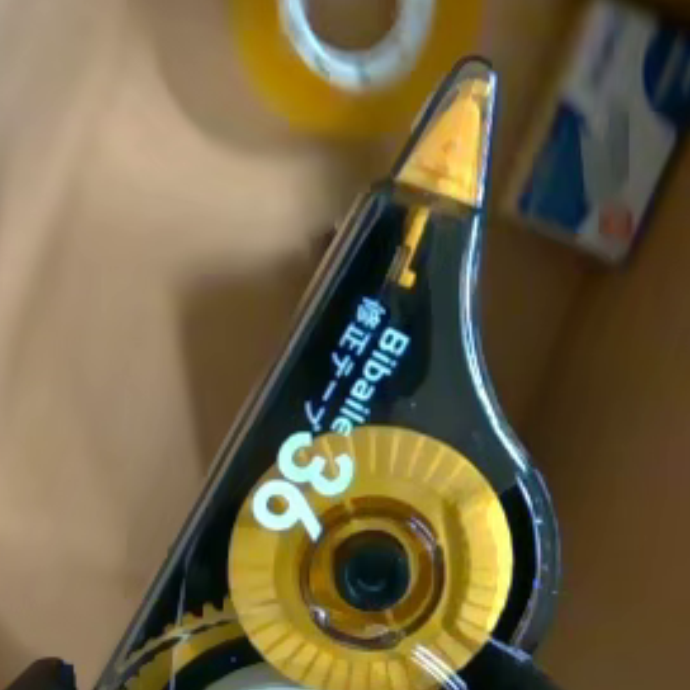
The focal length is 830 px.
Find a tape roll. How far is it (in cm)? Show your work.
Pixel: (348, 92)
Edges: (237, 43), (475, 43)
Apparent span = 475 - 237 = 238 px
Real span ~ 5.4 cm
Depth = focal length * real span / apparent span = 830 * 5.4 / 238 = 18.8 cm
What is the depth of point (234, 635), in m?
0.084
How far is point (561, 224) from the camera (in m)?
0.193
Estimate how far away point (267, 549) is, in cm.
8.3
